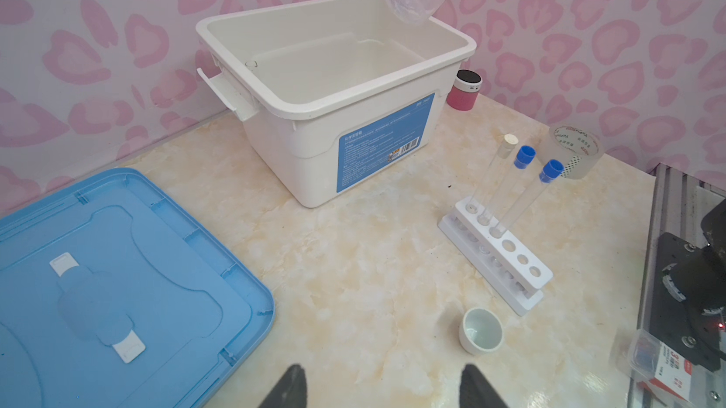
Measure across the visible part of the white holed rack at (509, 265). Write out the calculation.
Physical span: about 6.3 cm
Edge pixels: (478, 270), (515, 236)
Span in pixels = sqrt((515 - 478)^2 + (270 - 236)^2) = 50 px
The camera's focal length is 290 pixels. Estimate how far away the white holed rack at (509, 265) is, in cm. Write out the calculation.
Distance from the camera = focal length * physical span / span in pixels = 290 * 6.3 / 50 = 36.5 cm
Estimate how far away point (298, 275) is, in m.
0.367
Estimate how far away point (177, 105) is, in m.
0.504
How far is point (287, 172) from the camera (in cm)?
39.9
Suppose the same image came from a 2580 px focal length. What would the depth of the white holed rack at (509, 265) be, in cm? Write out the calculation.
Distance from the camera = focal length * physical span / span in pixels = 2580 * 6.3 / 50 = 325.1 cm
